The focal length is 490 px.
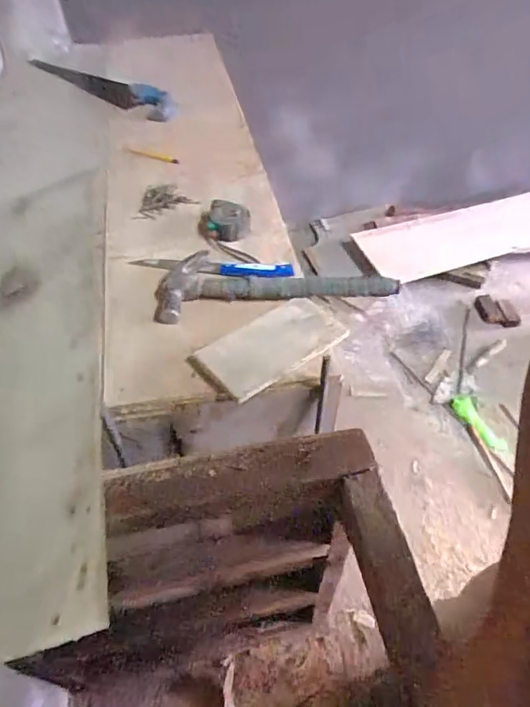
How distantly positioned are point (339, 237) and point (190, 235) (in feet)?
4.371

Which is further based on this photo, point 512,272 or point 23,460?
point 512,272

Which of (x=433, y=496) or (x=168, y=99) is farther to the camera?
(x=433, y=496)

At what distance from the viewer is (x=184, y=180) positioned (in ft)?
3.142

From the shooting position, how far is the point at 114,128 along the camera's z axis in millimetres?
1150

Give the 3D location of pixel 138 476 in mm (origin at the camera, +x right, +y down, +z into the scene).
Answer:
(-141, 137, 549)

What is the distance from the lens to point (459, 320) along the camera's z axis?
1770 millimetres

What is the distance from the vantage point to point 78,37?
54.26 inches

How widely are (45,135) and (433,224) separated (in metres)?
1.431

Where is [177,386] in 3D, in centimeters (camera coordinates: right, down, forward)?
(-11.1, 4.1, 62.5)

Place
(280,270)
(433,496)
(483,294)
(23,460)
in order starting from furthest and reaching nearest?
(483,294) > (433,496) > (280,270) > (23,460)

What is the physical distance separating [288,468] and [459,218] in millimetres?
1780

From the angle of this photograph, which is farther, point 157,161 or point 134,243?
point 157,161

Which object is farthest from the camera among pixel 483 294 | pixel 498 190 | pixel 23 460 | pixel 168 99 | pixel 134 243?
pixel 498 190

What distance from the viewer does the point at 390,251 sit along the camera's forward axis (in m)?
1.870

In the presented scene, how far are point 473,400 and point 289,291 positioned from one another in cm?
106.5

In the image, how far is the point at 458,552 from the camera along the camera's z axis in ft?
4.088

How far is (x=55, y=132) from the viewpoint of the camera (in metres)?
1.226

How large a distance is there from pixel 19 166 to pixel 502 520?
150.1cm

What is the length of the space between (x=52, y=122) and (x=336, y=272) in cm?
118.0

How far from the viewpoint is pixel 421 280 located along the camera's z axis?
5.939ft

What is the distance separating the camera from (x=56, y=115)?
1.260 meters

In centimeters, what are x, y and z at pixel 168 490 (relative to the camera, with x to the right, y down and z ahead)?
(-10.7, 15.1, 54.5)
